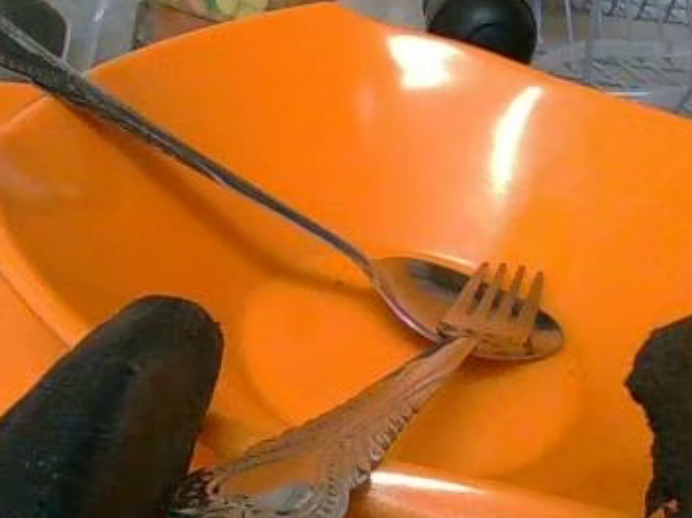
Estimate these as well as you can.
1. I'd like to know the distance between the spoon @ <432, 303> and the fork @ <353, 446>.
11.0 centimeters
2. The spot at pixel <594, 197> or the fork @ <353, 446>: which one is nearer the camera?
The fork @ <353, 446>
3. How far back from the lens is the spoon @ <432, 303>?
21.6 centimeters
4. From where this photo was taken, how far away is the spot at pixel <634, 130>?
23.7 centimeters
